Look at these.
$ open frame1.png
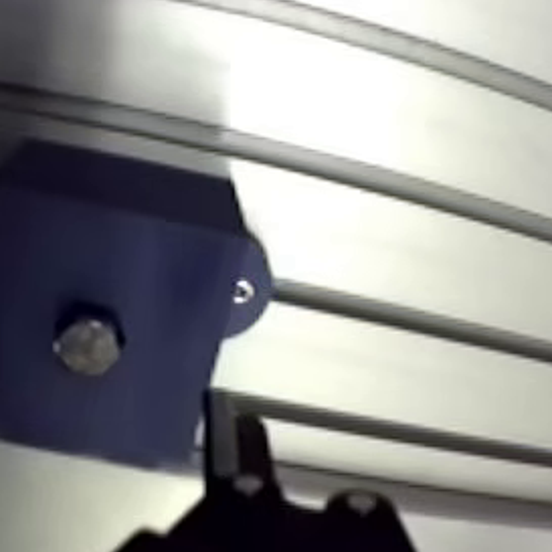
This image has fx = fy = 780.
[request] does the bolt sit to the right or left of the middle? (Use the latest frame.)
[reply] Left
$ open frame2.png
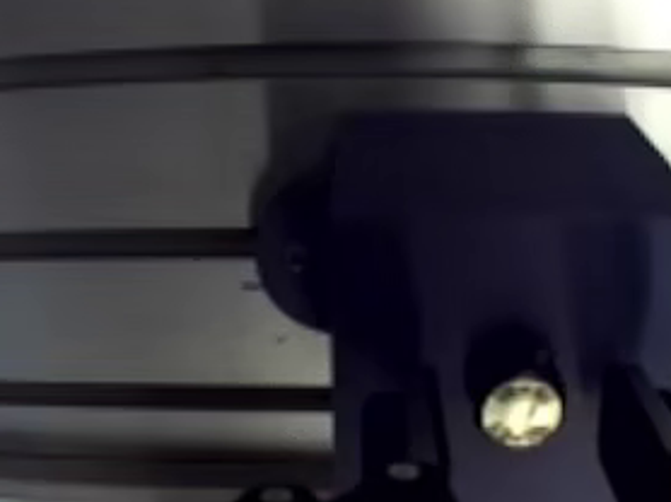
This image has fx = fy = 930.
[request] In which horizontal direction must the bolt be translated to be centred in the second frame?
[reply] Left
